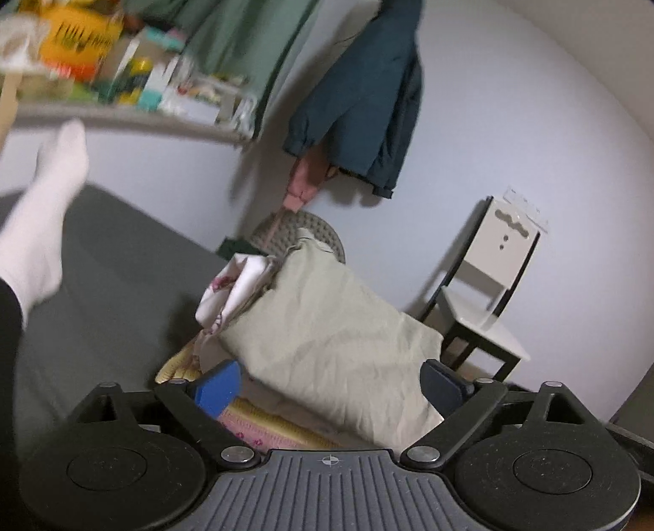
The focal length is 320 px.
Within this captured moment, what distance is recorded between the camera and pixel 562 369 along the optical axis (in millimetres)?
1532

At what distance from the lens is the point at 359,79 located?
0.894 m

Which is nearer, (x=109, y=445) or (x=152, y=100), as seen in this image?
(x=109, y=445)

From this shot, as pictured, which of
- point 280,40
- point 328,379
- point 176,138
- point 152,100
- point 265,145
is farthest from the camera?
point 265,145

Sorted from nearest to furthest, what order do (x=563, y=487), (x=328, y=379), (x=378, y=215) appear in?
(x=563, y=487) < (x=328, y=379) < (x=378, y=215)

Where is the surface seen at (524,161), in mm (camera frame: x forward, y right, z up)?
(1307, 986, 539)

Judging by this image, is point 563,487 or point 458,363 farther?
point 458,363

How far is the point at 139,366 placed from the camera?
21.0cm

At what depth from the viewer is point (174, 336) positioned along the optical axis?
26.2 centimetres

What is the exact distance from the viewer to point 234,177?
45.64 inches

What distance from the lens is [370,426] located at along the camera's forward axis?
163mm

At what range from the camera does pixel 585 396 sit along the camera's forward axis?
1559mm

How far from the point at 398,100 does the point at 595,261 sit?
4.705ft

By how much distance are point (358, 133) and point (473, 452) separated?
3.631 ft

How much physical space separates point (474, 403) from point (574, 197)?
1838 mm

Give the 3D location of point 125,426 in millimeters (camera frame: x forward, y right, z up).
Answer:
(58, -49, -38)

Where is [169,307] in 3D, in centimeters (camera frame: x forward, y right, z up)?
(29.2, -16.0, -4.1)

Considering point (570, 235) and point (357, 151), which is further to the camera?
point (570, 235)

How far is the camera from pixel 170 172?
0.759m

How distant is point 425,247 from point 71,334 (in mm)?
1469

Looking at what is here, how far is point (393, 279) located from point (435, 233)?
311 millimetres

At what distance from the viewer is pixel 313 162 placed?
115.8cm

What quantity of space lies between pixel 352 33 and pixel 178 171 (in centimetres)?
96.0
